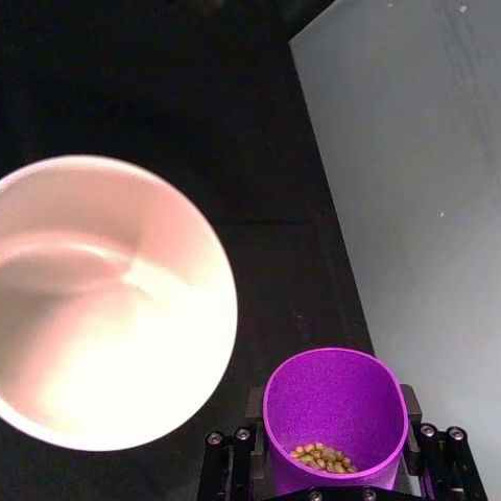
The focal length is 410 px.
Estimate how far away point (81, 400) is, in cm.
20.8
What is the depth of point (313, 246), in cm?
44.8
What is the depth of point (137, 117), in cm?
32.5
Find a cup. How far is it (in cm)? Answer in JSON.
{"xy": [102, 294], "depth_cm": 24.3}
